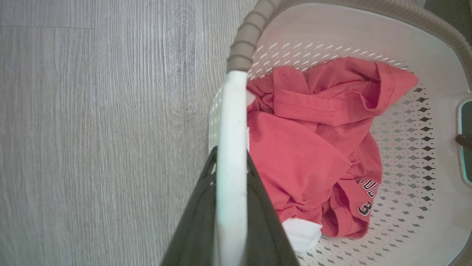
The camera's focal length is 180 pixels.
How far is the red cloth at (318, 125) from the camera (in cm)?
19.1
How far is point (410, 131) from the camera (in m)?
0.238
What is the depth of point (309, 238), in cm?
19.2
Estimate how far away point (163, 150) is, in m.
0.226
